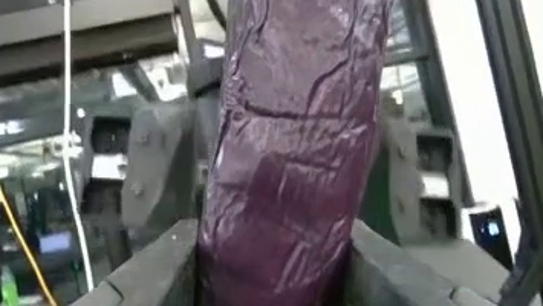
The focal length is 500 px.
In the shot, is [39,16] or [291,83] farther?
[39,16]

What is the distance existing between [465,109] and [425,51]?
1.567ft

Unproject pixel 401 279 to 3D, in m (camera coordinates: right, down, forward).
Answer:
(0.019, 0.019, 0.076)

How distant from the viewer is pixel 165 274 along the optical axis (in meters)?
0.075

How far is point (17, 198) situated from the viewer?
2.946 meters

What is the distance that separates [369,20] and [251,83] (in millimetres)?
25

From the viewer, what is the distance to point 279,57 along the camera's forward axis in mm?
89

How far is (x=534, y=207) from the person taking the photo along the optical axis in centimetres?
55.2

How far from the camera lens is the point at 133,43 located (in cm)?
295.2

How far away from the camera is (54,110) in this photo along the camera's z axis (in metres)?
3.017

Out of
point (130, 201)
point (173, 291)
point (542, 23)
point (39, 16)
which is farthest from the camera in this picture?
point (542, 23)

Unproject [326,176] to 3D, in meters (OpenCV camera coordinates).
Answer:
(0.010, 0.004, 0.090)

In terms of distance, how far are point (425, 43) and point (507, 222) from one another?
2043 millimetres

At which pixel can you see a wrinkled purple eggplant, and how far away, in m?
(297, 101), 0.089 m

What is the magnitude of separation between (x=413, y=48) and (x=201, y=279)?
3.580 m

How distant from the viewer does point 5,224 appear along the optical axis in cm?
290.3

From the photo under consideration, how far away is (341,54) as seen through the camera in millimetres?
91

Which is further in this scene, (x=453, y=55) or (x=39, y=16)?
(x=453, y=55)
